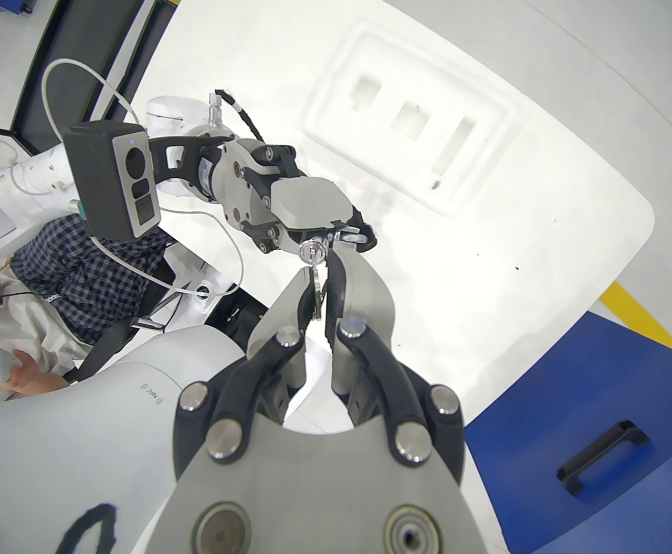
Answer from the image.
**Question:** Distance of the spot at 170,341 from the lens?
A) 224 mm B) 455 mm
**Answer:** B

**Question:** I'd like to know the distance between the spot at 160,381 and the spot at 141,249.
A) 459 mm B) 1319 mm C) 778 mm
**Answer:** A

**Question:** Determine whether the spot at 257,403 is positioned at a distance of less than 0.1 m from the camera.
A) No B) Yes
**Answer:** B

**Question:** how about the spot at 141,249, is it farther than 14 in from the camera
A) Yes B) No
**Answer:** A

